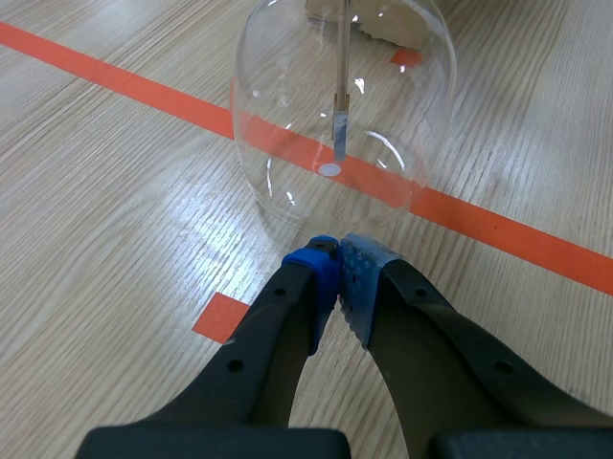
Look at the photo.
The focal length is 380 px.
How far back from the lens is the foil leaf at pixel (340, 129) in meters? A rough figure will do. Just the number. 0.17
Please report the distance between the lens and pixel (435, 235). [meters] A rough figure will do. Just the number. 0.18
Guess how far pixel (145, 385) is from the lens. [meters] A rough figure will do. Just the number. 0.15
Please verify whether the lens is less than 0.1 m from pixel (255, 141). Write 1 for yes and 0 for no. 0
